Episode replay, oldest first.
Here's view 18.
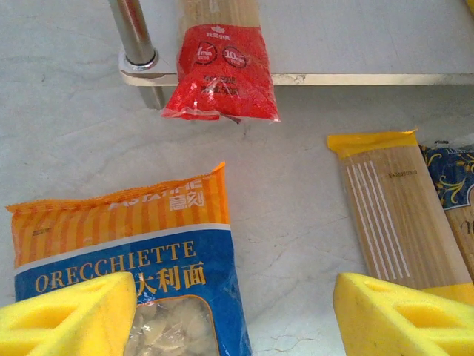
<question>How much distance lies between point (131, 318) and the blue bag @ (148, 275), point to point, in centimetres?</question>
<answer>11.5</answer>
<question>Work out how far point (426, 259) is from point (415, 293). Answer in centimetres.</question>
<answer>20.8</answer>
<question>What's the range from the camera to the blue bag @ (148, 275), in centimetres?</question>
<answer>20.0</answer>
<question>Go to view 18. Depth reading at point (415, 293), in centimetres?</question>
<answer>7.4</answer>
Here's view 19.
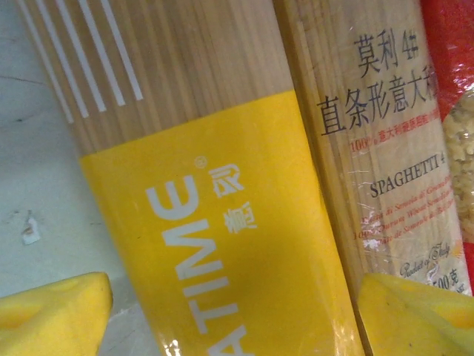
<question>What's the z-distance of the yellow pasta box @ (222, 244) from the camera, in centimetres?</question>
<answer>9.2</answer>
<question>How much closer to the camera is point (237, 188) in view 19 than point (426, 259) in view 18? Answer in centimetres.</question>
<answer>15.3</answer>
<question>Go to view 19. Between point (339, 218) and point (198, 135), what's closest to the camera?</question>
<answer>point (198, 135)</answer>
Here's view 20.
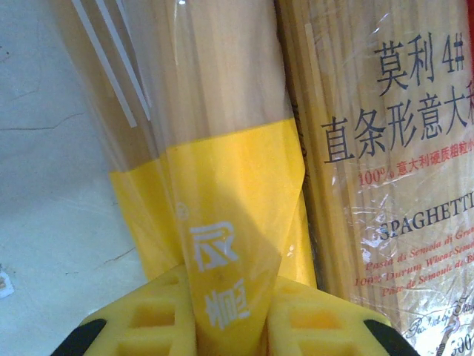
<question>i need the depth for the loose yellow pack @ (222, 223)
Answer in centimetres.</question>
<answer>6.2</answer>
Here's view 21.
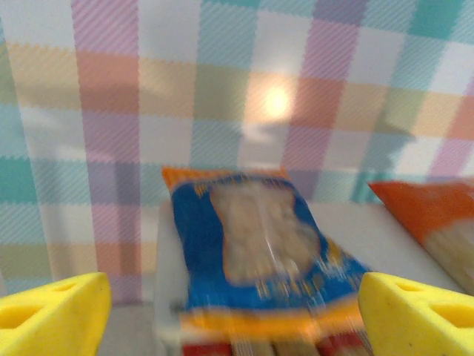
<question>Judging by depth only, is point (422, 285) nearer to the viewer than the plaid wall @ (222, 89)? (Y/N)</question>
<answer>Y</answer>
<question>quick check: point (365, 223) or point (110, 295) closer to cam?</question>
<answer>point (110, 295)</answer>
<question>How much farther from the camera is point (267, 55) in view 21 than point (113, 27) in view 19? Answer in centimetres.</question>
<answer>38.6</answer>
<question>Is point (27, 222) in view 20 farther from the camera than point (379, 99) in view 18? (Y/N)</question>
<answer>N</answer>
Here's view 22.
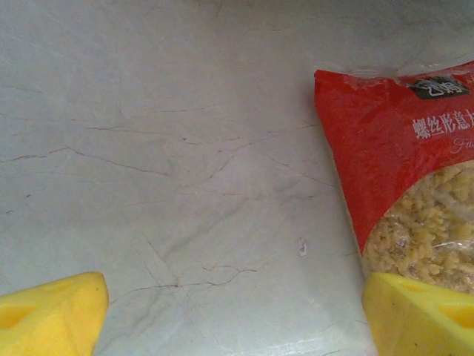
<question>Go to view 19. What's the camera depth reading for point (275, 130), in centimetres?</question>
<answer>9.2</answer>
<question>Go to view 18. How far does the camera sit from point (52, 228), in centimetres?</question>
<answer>22.0</answer>
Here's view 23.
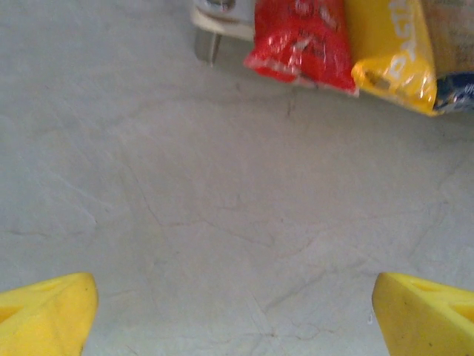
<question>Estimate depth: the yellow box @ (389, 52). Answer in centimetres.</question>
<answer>20.8</answer>
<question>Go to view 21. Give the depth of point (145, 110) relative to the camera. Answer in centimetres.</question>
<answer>47.3</answer>
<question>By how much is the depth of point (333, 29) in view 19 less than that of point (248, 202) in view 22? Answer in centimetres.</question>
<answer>9.0</answer>
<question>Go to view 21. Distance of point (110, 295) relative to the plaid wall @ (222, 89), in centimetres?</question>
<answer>43.1</answer>
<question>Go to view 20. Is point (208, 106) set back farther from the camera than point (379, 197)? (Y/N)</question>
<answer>N</answer>
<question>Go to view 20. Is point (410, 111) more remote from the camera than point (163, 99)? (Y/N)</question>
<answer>Y</answer>
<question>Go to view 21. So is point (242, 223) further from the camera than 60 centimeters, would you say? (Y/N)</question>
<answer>N</answer>
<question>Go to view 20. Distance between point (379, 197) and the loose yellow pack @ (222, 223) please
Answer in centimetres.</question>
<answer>5.8</answer>
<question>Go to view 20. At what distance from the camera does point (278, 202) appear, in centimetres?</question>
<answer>7.6</answer>
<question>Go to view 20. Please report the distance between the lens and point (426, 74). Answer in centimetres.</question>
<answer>8.8</answer>
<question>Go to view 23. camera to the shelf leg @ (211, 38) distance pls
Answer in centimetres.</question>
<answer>26.8</answer>
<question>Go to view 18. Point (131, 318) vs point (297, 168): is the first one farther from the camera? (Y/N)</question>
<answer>N</answer>
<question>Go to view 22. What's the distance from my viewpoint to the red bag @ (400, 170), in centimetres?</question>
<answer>18.3</answer>
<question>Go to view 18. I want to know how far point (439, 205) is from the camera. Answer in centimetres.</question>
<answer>26.3</answer>
